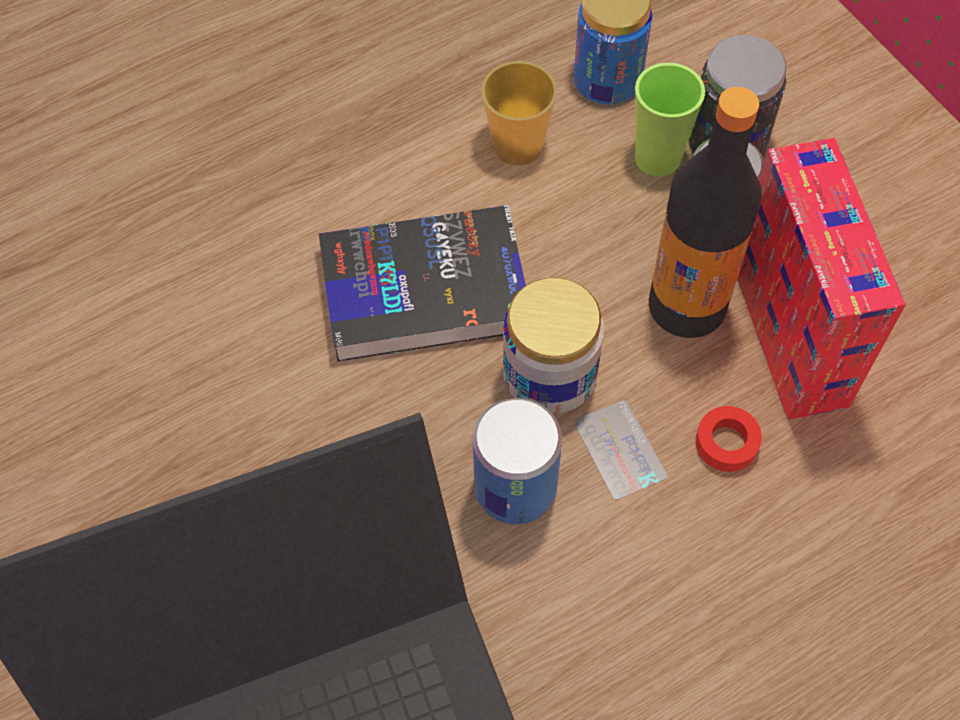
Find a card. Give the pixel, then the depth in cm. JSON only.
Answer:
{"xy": [620, 449], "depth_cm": 117.2}

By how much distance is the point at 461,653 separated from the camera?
107.4 cm

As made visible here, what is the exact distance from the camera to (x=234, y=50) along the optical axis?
102.49 inches

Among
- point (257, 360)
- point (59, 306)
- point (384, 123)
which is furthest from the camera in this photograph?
point (384, 123)

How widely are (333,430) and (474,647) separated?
0.801ft

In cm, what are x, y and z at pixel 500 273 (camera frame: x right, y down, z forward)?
(2.0, -8.3, 122.8)

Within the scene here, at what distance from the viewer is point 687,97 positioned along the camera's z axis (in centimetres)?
126.5

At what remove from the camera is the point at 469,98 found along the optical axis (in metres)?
2.538

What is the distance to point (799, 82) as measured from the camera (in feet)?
4.495

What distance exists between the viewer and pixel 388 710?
1.052 meters

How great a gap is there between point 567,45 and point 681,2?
0.263 meters

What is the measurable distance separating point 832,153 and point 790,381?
0.672 feet

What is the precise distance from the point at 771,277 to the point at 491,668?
0.423 metres

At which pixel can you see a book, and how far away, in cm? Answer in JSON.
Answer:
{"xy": [420, 281], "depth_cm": 122.5}

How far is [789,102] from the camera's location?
135.8 cm

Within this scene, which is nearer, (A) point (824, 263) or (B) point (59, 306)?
(A) point (824, 263)

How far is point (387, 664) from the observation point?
1.071m

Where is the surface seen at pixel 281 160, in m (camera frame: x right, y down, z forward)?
(-0.381, -0.383, 2.472)

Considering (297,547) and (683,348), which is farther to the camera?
(683,348)
